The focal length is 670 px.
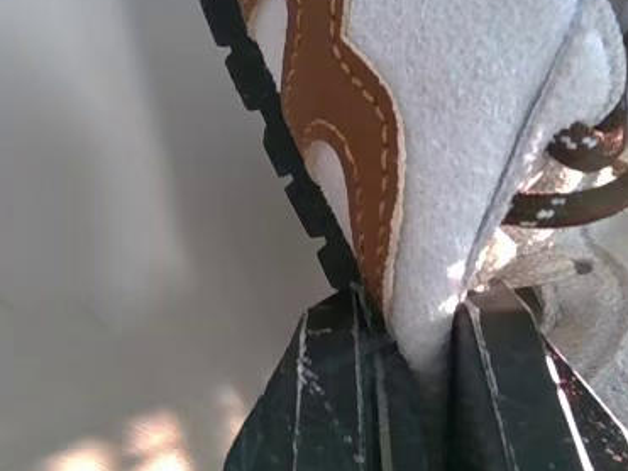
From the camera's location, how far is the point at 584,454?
0.062 meters

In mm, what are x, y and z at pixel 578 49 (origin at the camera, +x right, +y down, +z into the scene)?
(27, -19, 67)

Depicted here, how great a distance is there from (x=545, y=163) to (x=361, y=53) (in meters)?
0.025

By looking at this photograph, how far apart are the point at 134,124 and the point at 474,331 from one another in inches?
3.09

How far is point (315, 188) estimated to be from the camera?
0.093 meters

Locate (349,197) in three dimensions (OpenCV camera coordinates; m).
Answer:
(0.004, -0.005, 0.080)

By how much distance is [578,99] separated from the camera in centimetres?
6.8

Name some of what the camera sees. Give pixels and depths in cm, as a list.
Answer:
- small shoe (429,72): 7.3 cm

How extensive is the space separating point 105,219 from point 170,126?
22 millimetres

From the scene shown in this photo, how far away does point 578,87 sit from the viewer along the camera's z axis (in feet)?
0.222

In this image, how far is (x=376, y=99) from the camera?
7.7cm

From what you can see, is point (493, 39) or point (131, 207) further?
point (131, 207)

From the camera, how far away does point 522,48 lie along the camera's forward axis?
68 mm

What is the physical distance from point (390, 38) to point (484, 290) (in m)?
0.032

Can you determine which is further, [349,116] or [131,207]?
[131,207]

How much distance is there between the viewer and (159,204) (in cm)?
12.4

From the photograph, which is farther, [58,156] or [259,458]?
[58,156]

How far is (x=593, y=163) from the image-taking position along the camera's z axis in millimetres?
72
